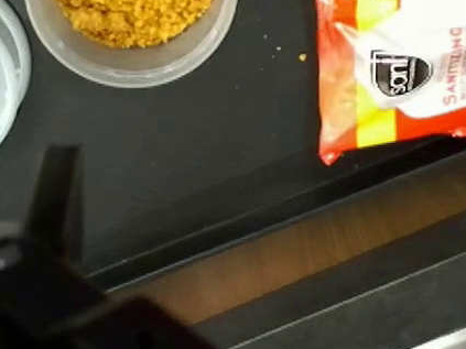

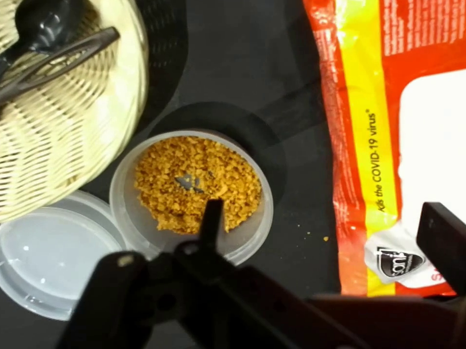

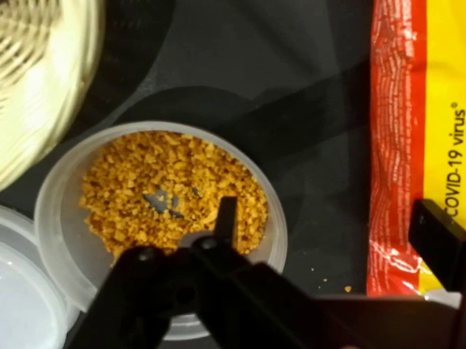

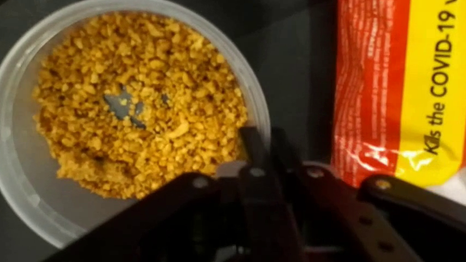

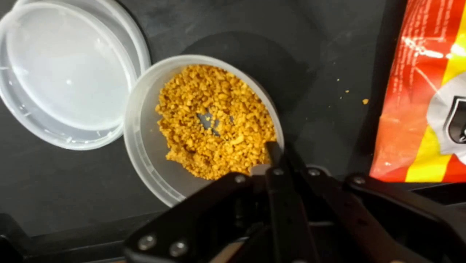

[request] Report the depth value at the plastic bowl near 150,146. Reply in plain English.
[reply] The camera is 20 cm from the plastic bowl near 150,146.
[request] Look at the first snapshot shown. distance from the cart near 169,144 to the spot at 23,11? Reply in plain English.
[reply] Somewhere around 13 cm.
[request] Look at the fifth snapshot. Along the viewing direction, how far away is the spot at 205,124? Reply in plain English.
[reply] I'd say 21 cm.
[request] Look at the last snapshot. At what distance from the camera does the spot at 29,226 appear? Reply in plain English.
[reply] I'd say 32 cm.
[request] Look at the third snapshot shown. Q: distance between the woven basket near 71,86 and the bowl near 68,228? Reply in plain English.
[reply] I get 9 cm.
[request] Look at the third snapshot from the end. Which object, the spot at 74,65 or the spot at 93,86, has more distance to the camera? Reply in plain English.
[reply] That would be the spot at 93,86.
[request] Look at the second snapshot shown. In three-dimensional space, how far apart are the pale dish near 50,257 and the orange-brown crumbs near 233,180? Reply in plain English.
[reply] I get 19 cm.
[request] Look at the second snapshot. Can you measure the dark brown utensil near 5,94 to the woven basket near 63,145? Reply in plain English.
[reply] The distance is about 5 cm.
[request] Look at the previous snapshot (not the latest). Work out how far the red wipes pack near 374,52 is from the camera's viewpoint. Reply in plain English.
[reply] I'd say 15 cm.
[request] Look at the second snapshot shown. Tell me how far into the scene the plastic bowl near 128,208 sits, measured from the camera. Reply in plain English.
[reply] Around 28 cm.
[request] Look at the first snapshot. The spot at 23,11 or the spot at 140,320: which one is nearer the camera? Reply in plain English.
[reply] The spot at 140,320 is closest.
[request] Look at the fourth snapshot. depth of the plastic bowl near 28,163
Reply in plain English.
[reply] I'd say 18 cm.
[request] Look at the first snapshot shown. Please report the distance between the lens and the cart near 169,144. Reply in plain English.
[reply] Its depth is about 53 cm.
